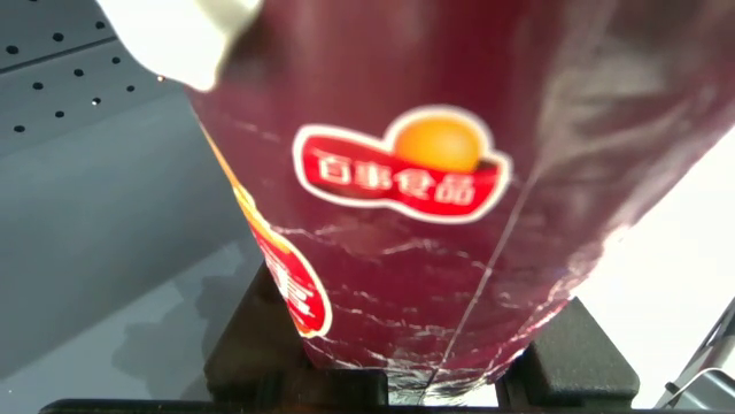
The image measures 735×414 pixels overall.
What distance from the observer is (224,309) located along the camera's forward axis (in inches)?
9.13

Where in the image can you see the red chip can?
(436, 230)

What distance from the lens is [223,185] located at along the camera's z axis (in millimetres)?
277
